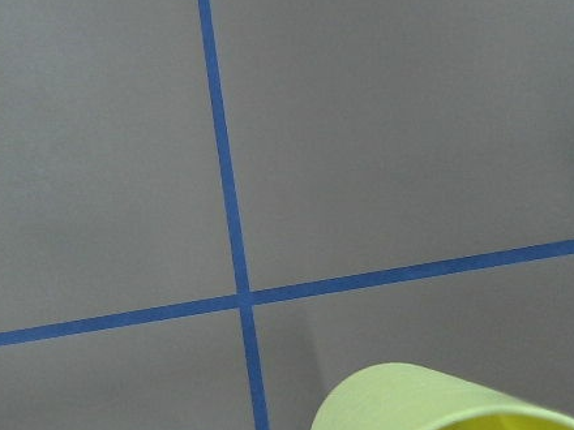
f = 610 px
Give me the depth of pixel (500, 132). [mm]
435 mm
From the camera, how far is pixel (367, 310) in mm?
425 mm
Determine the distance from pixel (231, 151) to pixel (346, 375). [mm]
185 mm
